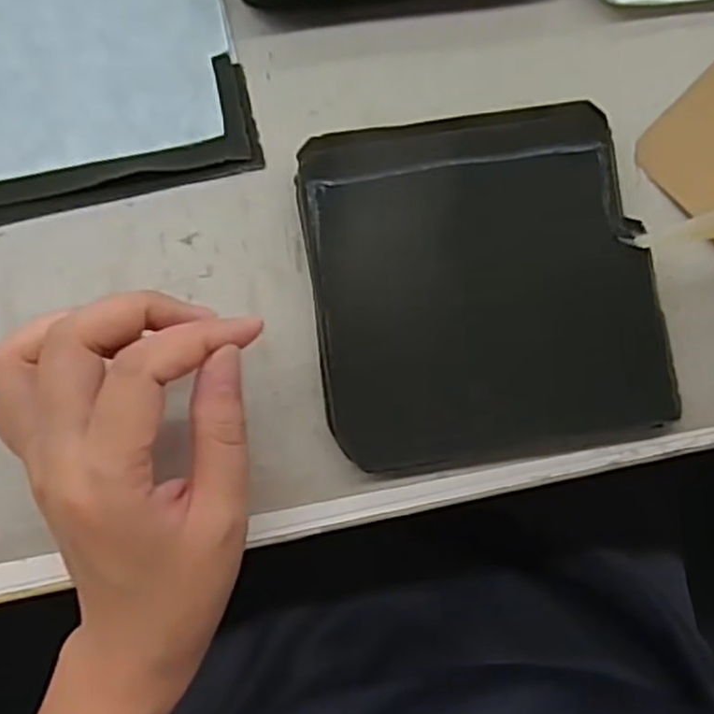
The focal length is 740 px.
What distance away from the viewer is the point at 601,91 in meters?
0.307

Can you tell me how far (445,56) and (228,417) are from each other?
0.578 ft

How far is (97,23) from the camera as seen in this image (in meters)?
0.310

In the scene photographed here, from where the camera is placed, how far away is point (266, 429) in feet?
1.016

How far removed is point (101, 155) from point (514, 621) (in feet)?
0.987

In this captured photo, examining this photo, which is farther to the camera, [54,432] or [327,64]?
[327,64]

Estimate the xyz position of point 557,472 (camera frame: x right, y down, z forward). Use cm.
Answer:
(8.7, 4.9, 30.8)

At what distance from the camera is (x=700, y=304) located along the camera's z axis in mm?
301

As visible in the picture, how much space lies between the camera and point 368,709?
0.326 meters

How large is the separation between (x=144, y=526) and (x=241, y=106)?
0.562ft

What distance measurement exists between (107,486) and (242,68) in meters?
0.177

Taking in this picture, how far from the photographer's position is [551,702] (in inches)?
11.47

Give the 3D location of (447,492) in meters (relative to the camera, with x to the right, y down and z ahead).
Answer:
(0.039, 0.057, 0.308)

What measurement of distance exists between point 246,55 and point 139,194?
7.2 cm

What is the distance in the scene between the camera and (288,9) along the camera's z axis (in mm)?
308

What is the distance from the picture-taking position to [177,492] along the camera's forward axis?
265mm

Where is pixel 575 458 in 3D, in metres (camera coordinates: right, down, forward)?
(0.094, 0.043, 0.305)

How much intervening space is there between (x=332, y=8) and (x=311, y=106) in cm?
4.1

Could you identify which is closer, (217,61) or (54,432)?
(54,432)

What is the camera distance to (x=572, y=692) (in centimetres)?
29.6

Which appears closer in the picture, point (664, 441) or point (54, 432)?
point (54, 432)
